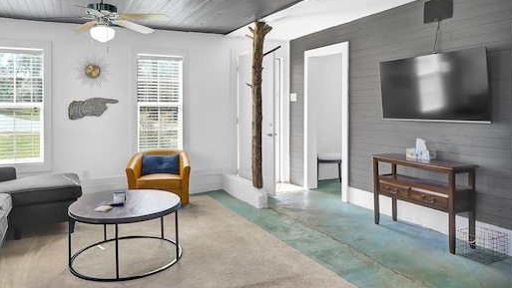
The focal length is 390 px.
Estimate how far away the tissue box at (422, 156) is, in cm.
400.4
